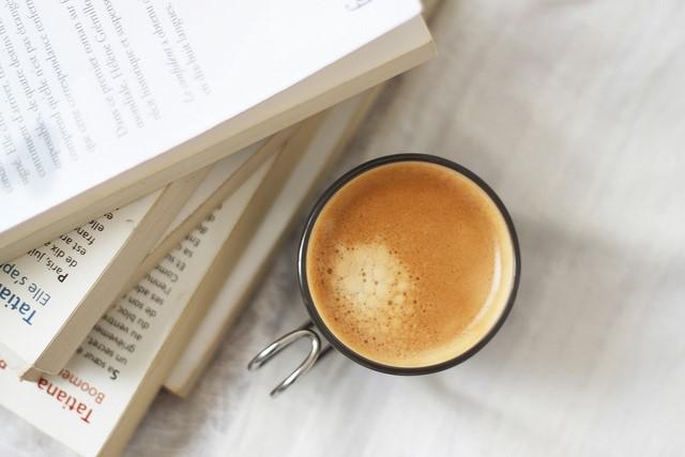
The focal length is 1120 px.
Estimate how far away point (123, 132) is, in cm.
29.6
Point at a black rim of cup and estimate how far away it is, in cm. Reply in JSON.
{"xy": [306, 242], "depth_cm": 32.6}
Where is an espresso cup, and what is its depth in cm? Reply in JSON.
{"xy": [402, 268], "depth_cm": 33.5}
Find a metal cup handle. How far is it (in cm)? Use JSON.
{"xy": [284, 345], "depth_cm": 33.6}
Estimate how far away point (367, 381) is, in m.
0.358
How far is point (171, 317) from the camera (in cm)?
33.7
